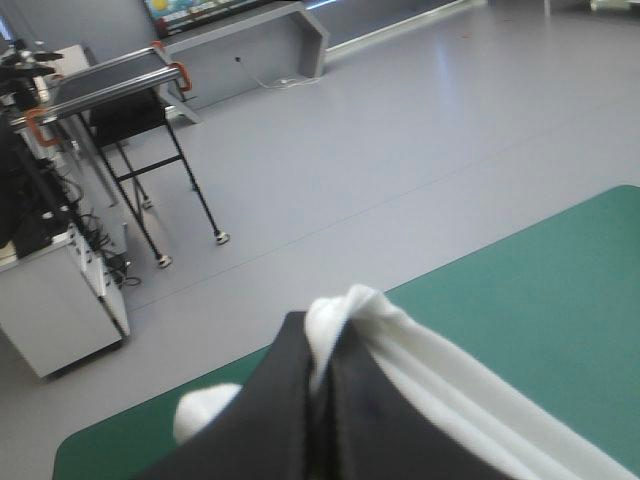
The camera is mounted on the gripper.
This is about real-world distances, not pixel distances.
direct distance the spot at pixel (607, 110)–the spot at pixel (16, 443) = 3.50 m
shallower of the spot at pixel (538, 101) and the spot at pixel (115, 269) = The spot at pixel (115, 269)
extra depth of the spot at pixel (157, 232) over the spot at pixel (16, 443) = 1.26 m
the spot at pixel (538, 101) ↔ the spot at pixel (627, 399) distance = 3.15 m
